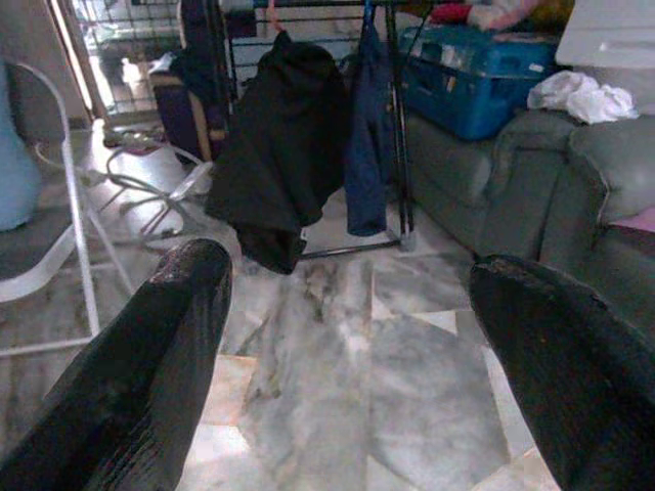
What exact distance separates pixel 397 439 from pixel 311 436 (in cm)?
17.7

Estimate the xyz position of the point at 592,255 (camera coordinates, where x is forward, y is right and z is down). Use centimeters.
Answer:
(85.4, 54.1, 2.3)

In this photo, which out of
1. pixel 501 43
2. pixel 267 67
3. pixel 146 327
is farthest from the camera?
pixel 501 43

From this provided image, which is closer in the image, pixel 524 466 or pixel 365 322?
pixel 524 466

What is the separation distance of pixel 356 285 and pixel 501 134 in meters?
0.58

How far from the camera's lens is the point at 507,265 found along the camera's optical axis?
0.298ft

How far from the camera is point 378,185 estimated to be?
794 mm

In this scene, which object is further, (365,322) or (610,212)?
(365,322)

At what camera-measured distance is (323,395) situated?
937 millimetres

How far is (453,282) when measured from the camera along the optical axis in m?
1.24

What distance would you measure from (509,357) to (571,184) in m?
0.96

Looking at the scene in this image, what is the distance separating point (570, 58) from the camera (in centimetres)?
100.4

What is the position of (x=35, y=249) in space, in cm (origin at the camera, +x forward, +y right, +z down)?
(78.2, -55.8, 0.9)

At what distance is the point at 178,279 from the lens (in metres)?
0.07

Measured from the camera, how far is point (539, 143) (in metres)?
0.97

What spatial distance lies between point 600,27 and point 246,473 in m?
1.24

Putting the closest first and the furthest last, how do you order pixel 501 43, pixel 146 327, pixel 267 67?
pixel 146 327 → pixel 267 67 → pixel 501 43

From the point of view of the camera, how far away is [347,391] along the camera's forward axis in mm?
943

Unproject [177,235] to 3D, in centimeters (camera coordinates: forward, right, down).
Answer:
(145.2, -53.5, -3.0)

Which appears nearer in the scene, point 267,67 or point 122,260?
point 267,67

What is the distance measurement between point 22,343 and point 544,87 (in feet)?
4.73

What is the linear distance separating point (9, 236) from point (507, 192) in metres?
1.15

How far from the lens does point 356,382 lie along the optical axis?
0.96 meters
